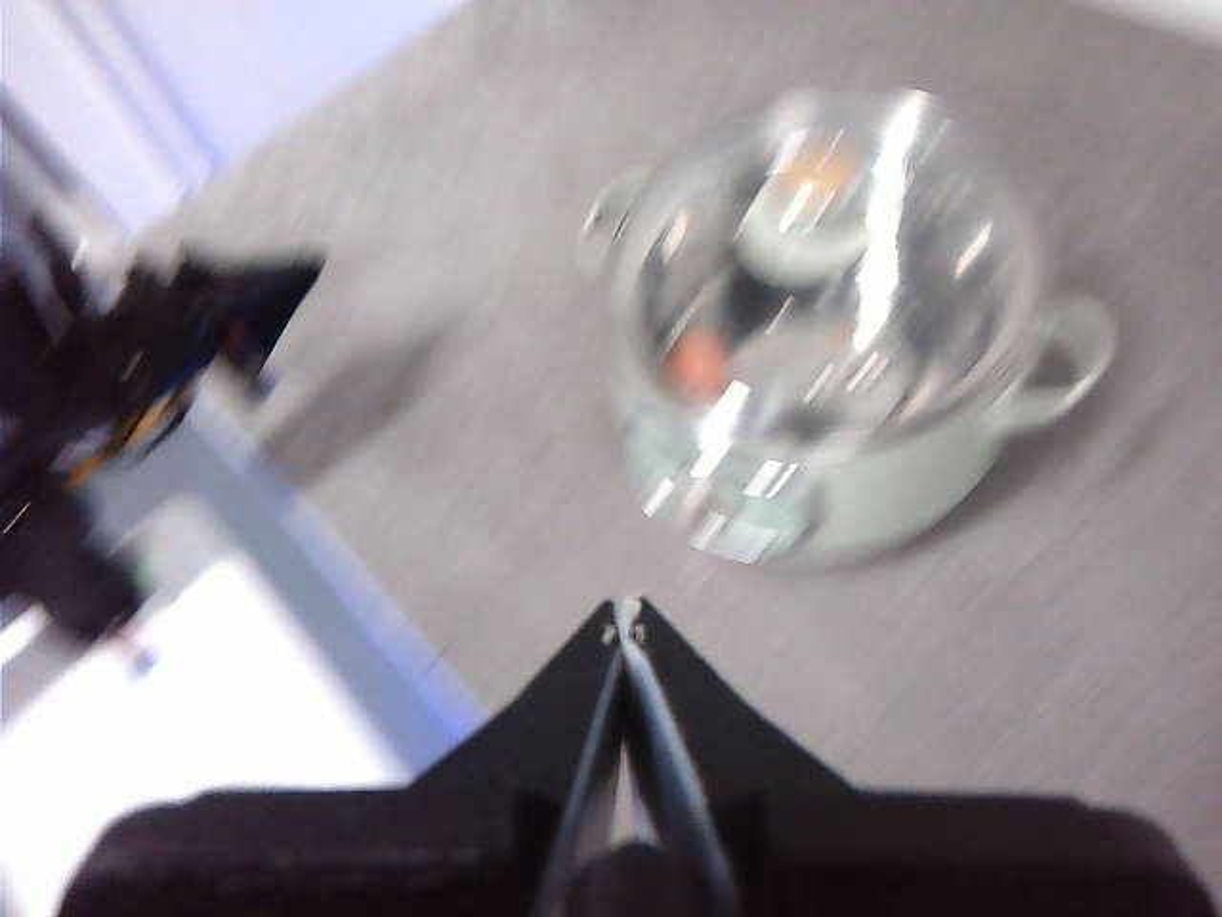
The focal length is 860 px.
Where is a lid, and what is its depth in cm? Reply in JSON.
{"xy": [888, 285], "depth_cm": 55.9}
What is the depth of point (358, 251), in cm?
76.3
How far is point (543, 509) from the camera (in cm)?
59.2
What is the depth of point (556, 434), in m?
0.624
